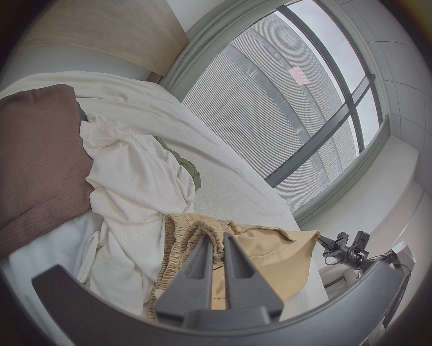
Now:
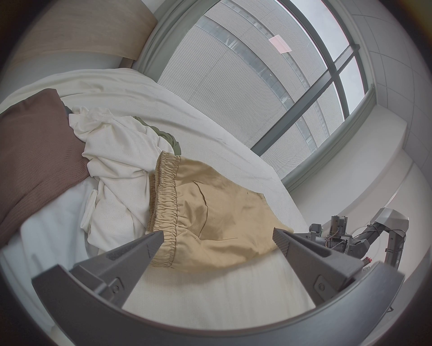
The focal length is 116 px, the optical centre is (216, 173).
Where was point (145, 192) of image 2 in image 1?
[159, 241]
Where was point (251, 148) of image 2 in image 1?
[265, 179]
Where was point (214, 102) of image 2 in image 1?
[233, 129]
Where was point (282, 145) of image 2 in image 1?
[296, 178]
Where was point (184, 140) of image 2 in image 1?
[204, 170]
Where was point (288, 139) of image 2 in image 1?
[303, 172]
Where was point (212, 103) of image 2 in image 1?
[231, 130]
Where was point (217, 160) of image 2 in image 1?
[235, 195]
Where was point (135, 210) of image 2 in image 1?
[145, 267]
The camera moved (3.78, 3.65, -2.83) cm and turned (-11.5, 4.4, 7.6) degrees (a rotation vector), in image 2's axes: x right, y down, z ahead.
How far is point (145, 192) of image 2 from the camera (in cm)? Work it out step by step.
In image 1: (159, 241)
Lens distortion: too large to triangulate
Depth by eye: about 15.0 cm
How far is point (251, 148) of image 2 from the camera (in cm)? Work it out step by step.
In image 1: (265, 179)
Lens distortion: small
With the camera's turn undone = (265, 179) rotated by (11.5, -4.4, -7.6) degrees = (254, 150)
Disparity in x = 254 - 251 = 3 px, too small to triangulate
Depth by eye: about 146.6 cm
